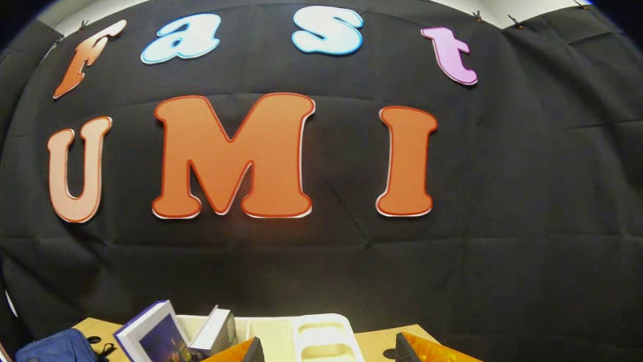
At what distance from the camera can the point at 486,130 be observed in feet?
2.120

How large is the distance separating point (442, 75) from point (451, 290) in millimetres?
702

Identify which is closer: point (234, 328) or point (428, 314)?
point (234, 328)

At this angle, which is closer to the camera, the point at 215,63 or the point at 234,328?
the point at 234,328

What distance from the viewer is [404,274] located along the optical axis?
0.592 metres

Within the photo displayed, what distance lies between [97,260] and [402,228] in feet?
2.659

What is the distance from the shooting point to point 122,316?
48.4 centimetres

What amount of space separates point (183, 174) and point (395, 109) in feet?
1.667

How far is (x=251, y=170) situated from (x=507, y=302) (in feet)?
2.981

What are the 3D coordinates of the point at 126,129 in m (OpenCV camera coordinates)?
(-0.447, -0.162, 0.471)

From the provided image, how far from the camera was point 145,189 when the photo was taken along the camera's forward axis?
0.479 metres

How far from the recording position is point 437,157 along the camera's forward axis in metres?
0.614

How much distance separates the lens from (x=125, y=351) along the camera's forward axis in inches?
7.43

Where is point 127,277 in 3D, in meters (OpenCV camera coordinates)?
(-0.502, 0.253, 0.482)

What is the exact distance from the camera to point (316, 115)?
0.556 metres

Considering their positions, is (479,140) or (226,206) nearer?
(226,206)

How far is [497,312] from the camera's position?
0.613m

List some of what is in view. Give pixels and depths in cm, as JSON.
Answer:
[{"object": "black cloth wall", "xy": [527, 251], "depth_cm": 62.3}]
